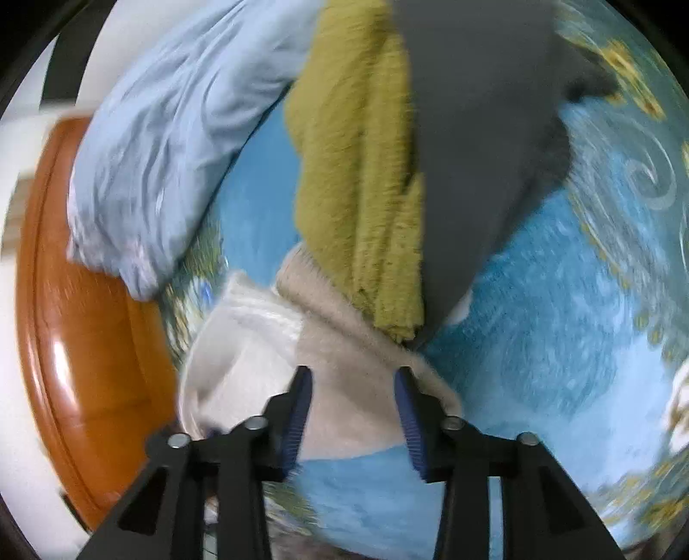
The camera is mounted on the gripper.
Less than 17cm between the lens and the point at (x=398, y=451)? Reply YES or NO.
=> NO
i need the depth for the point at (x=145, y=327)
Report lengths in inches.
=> 26.6
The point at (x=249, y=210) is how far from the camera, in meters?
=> 0.362
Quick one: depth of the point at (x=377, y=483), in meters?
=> 0.285
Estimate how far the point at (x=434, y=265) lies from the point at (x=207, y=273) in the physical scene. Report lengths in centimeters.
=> 46.0
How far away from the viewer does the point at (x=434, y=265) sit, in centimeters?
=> 15.2
